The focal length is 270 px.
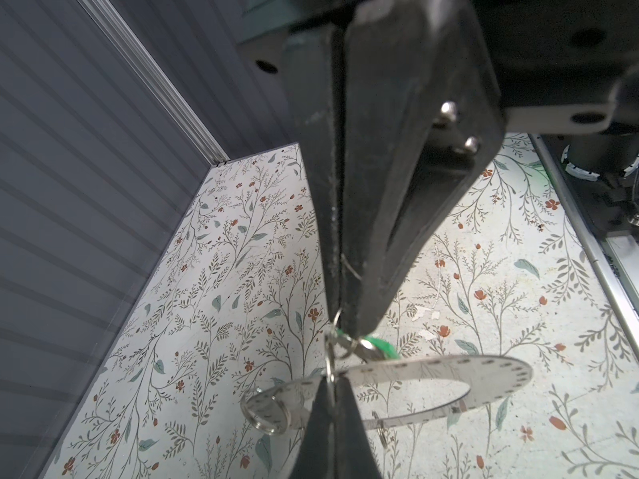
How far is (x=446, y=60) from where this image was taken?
5.0 centimetres

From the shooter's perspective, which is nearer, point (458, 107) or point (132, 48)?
point (458, 107)

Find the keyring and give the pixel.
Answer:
(489,372)

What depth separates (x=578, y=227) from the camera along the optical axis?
28.9 centimetres

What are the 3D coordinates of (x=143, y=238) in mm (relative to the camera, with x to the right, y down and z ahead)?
(-384, -1, 612)

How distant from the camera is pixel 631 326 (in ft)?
0.74

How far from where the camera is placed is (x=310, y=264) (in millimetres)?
419

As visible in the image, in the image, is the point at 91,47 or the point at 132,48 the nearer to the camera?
the point at 91,47

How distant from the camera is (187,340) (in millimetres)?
435

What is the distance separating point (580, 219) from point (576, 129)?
1.014 feet

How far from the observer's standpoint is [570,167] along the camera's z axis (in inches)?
12.34

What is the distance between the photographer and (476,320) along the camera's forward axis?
0.28m

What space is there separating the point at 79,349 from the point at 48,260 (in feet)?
0.50

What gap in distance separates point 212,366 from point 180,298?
0.535ft

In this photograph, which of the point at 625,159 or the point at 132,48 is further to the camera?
the point at 132,48

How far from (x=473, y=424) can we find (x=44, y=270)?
639mm

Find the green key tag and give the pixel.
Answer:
(378, 348)

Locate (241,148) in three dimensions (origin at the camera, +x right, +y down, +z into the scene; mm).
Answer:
(-222, -246, 789)

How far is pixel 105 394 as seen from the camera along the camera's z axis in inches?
17.45
